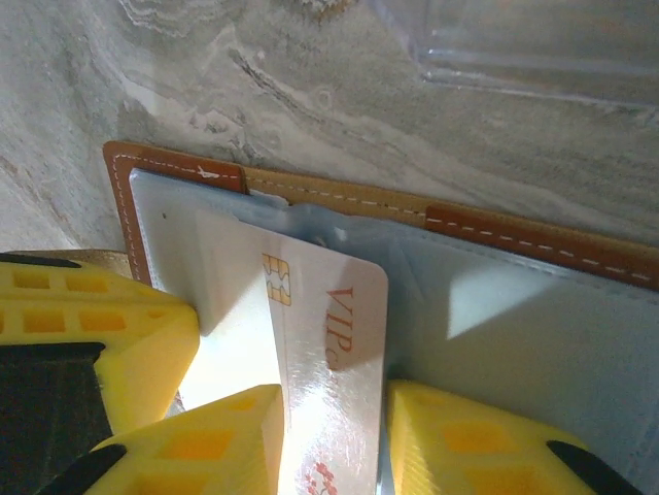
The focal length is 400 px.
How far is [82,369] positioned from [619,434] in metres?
0.10

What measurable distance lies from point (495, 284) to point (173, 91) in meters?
0.09

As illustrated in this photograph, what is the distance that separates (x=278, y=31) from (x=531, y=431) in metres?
0.09

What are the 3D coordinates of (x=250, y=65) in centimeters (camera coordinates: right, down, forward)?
(-1.7, -3.8, 8.4)

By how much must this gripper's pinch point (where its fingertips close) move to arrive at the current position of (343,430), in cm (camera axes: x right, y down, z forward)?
(0.2, 1.0, 0.6)

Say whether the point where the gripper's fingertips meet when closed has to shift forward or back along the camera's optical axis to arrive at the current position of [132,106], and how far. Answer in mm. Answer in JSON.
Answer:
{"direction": "forward", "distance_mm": 18}

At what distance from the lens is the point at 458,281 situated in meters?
0.07

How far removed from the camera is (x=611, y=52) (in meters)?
0.05

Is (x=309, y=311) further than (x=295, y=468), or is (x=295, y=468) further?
(x=295, y=468)

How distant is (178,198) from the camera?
10.7 cm

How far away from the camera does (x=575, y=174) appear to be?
5.9 cm

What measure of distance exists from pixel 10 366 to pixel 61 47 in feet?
0.32

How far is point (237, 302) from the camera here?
4.23 inches

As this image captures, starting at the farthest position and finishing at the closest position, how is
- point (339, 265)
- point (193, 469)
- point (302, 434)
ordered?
1. point (302, 434)
2. point (339, 265)
3. point (193, 469)

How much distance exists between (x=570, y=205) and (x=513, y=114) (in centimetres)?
1.6

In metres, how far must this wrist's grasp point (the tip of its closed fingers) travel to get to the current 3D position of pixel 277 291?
0.03

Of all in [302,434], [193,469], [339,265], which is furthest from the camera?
[302,434]

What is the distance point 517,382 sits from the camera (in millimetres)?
73

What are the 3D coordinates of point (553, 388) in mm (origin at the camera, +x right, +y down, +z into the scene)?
(39, 25, 70)

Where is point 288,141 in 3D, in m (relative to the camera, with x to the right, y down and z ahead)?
(-0.009, -0.023, 0.086)

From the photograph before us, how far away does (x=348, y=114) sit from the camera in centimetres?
7.6

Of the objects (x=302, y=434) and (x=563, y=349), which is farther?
(x=302, y=434)

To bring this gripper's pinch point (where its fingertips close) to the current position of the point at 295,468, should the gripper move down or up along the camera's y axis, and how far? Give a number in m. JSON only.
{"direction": "down", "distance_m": 0.030}

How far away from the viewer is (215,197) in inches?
3.88

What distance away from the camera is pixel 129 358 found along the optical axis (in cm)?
9.0

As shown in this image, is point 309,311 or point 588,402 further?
point 309,311

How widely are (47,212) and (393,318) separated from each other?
0.17 m
